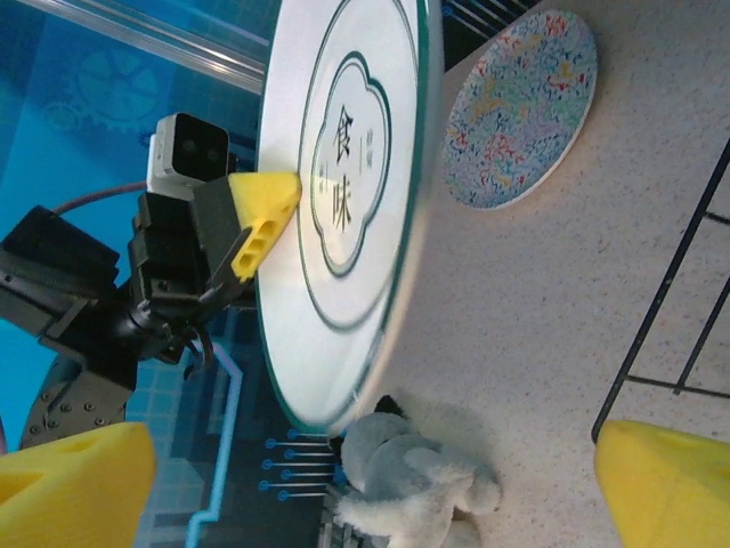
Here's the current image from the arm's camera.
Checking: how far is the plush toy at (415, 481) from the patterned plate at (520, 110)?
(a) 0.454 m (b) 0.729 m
a
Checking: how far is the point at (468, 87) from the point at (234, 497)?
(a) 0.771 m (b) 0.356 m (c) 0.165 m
a
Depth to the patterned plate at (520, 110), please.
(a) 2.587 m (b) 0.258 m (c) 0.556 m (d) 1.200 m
c
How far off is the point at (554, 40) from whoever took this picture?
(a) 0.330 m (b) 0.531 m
b
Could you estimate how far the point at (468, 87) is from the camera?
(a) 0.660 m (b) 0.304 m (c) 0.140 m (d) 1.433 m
a
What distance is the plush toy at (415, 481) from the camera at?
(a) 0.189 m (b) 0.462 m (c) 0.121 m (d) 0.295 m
b
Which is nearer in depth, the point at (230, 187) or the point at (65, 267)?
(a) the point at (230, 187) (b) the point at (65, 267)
a
